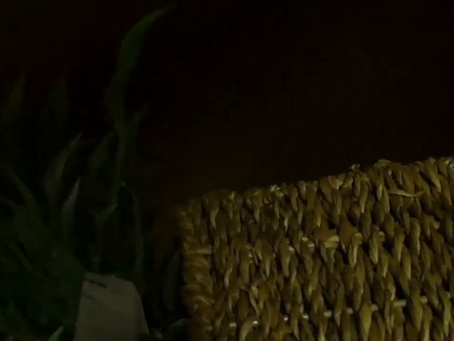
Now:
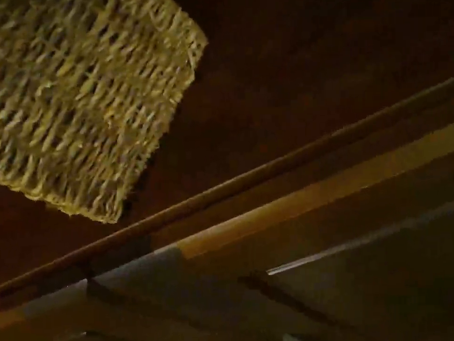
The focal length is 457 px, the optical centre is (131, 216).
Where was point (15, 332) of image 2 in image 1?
out of view
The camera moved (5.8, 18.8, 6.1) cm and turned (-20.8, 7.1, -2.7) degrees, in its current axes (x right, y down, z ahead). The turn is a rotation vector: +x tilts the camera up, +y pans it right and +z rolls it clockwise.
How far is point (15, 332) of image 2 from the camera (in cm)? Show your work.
Same point in image 1: out of view, so can't triangulate
Depth by eye ≈ 33.0 cm
